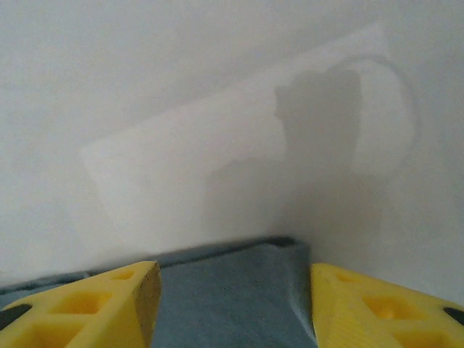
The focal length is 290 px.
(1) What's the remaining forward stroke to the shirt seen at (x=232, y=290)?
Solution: roughly 1.3 centimetres
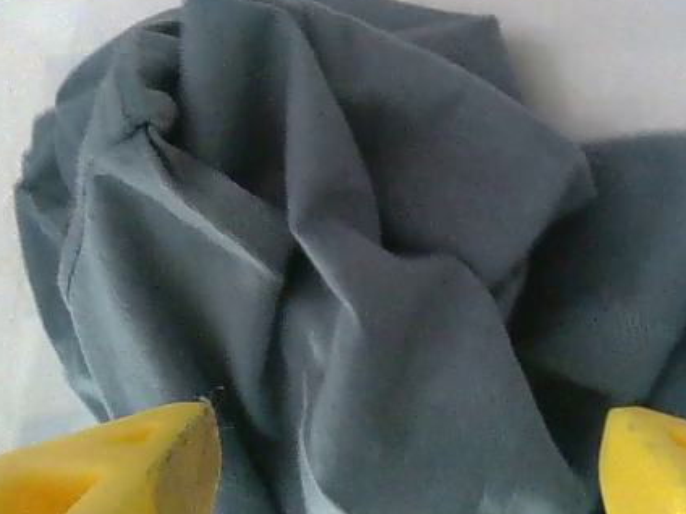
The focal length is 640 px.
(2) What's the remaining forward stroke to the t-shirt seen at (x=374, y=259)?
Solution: roughly 4.9 centimetres
